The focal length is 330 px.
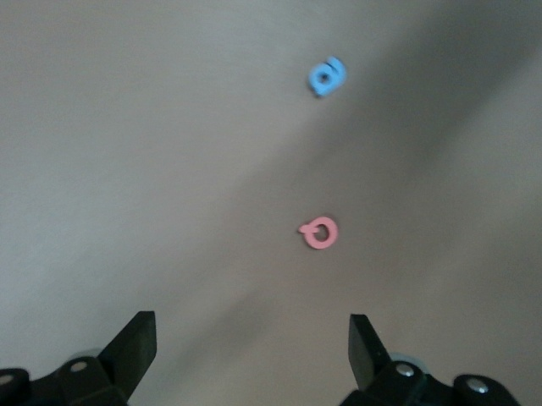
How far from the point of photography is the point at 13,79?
0.860 ft

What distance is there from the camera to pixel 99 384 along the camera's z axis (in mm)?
94

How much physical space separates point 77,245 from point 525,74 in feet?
1.555

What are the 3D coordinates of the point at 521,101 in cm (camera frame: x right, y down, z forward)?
(26.2, -11.2, 34.4)

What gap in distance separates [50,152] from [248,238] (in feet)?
0.615

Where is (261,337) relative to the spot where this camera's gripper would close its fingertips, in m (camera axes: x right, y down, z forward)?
(-0.003, 0.074, 0.176)

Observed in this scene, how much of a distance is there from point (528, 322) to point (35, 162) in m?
0.557

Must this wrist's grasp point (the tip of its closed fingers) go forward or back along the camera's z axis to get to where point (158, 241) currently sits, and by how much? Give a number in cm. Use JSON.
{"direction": "forward", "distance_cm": 14.1}

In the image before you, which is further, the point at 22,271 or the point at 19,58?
the point at 22,271

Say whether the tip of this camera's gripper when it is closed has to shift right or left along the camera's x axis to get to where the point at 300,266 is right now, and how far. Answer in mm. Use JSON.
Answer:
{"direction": "right", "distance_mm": 37}

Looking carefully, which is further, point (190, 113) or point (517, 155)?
point (517, 155)

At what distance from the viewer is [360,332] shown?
13.0 centimetres

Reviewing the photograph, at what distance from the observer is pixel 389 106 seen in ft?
1.054

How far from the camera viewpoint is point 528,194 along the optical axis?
36.6cm

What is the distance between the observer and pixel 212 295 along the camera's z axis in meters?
0.323

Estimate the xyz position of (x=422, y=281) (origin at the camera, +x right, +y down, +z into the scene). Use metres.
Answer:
(0.165, 0.083, 0.362)

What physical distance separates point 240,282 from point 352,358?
195 mm

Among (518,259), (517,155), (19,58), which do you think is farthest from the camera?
(518,259)

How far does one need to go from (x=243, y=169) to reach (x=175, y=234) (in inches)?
3.46

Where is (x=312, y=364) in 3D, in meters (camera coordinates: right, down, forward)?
(0.043, 0.173, 0.356)

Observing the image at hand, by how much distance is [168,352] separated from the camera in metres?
0.325

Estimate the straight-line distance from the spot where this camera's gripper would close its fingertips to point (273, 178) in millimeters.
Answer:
174

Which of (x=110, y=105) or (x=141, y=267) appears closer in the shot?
(x=110, y=105)

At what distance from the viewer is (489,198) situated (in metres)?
0.358

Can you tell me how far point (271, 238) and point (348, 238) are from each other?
0.080 m

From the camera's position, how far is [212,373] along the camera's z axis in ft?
1.106

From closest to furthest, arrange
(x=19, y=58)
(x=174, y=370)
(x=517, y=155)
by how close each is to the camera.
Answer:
(x=19, y=58)
(x=174, y=370)
(x=517, y=155)
